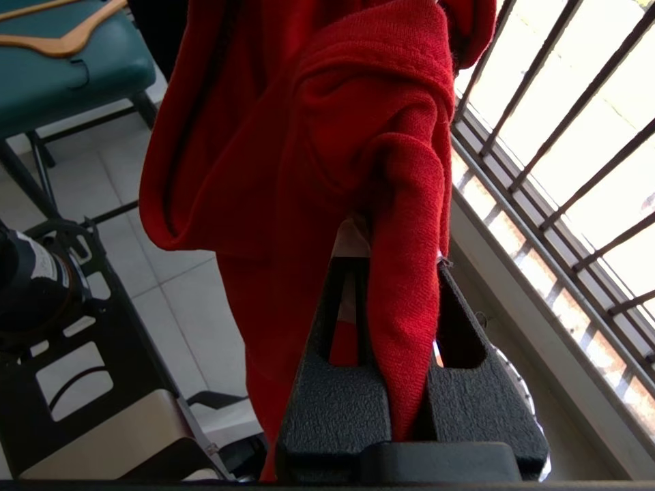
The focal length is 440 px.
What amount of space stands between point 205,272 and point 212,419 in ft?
1.650

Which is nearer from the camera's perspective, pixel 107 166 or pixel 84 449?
pixel 84 449

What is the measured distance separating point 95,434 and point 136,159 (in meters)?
1.257

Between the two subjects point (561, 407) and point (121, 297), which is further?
point (561, 407)

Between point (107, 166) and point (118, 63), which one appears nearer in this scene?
point (118, 63)

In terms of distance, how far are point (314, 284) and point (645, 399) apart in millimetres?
1126

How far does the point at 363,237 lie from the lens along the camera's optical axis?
11.3 centimetres

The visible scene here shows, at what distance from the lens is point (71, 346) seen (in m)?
0.468

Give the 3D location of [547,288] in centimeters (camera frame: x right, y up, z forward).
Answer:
(54.6, -10.5, 106.1)

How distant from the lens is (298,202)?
12.6 centimetres

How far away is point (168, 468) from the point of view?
16.19 inches

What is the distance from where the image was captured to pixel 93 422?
430 millimetres

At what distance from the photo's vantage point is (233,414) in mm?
1003

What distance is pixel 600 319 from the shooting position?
97.6 cm

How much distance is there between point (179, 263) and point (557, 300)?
1.084 meters

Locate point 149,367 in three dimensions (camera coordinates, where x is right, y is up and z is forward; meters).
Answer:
(-0.179, -0.124, 0.453)

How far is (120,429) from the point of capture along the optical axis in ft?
1.388

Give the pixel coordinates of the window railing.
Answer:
(623,171)
